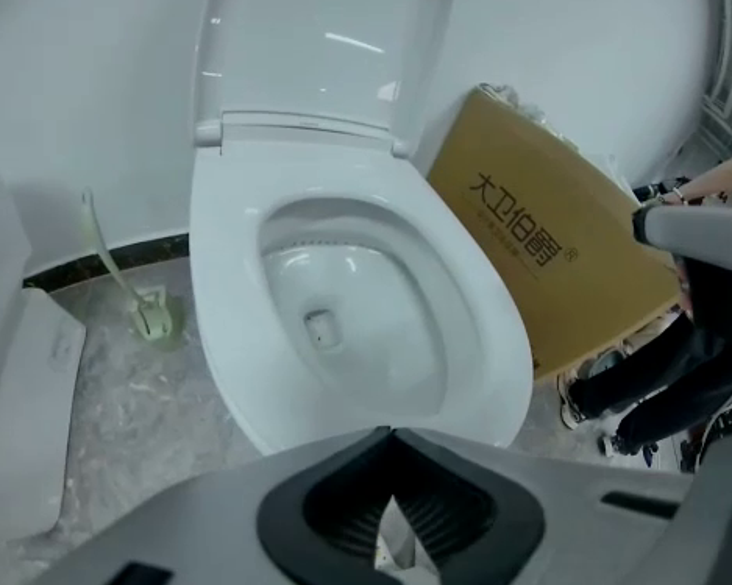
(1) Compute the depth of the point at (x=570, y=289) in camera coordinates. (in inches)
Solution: 17.8
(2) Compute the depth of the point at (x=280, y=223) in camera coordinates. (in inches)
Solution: 13.1
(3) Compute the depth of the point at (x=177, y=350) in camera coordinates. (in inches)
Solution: 19.4
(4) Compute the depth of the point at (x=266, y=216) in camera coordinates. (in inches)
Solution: 9.8
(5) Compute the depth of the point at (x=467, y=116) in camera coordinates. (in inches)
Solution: 24.8
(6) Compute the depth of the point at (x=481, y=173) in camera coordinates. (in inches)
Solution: 24.6
